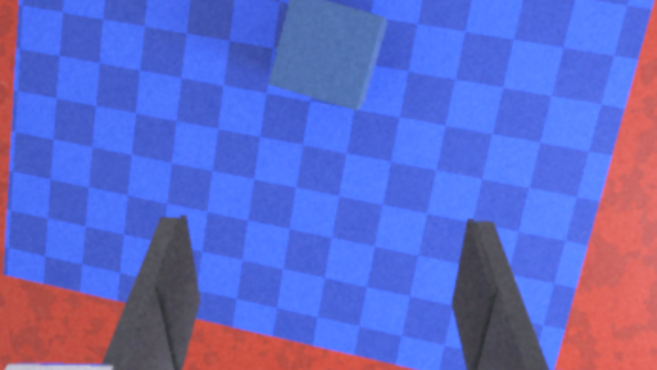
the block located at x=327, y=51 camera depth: 21 centimetres
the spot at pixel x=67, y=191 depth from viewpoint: 27 centimetres
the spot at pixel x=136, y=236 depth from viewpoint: 27 centimetres
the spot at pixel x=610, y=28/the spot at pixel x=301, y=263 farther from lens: the spot at pixel x=301, y=263
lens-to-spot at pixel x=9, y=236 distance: 28 centimetres
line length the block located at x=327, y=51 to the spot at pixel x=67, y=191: 16 centimetres
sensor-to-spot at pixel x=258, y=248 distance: 27 centimetres
